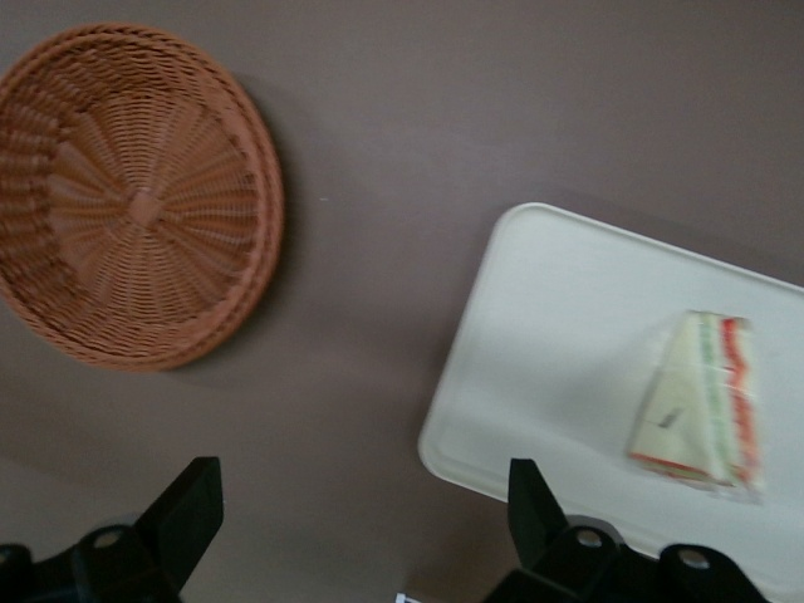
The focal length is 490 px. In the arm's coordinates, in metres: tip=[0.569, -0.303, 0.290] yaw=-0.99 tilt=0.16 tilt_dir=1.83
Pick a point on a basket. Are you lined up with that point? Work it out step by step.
Basket: at (141, 185)
Going straight down, the gripper lands at: (438, 328)
Error right in the picture: about -0.274 m
Error up in the picture: about 0.136 m
Picture right, in the arm's axes = (cos(yaw), sin(yaw)) = (cos(-0.99), sin(-0.99)) = (0.549, -0.836)
Picture up, in the arm's axes = (-sin(yaw), cos(yaw)) = (0.836, 0.549)
Move = error right * picture right + error up * picture up = -0.274 * (0.549, -0.836) + 0.136 * (0.836, 0.549) = (-0.037, 0.304) m
New position = tip + move = (0.569, -0.303) + (-0.037, 0.304) = (0.532, 0.001) m
Length of the move = sqrt((-0.037)^2 + 0.304^2) = 0.306 m
Lined up (within 0.02 m)? 0.306 >= 0.02, so no
